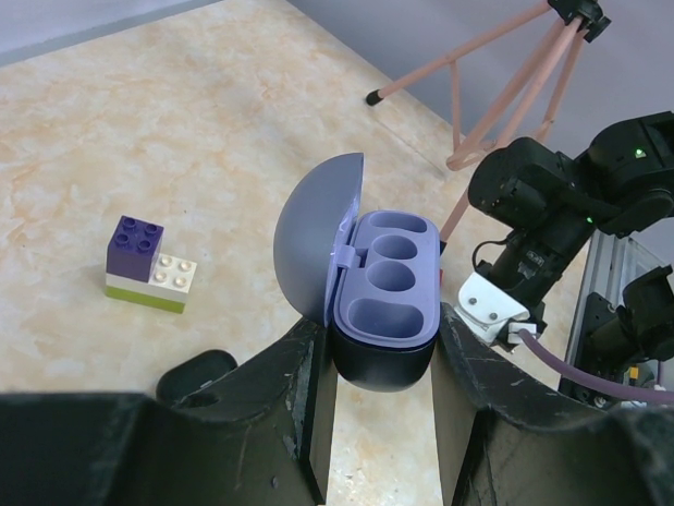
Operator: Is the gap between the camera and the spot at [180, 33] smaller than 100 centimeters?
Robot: Yes
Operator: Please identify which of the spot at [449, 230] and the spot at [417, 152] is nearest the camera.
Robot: The spot at [449, 230]
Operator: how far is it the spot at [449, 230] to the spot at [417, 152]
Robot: 18.8 centimeters
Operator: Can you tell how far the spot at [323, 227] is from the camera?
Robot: 11.7 centimeters
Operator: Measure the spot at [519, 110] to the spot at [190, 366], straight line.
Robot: 43.1 centimeters
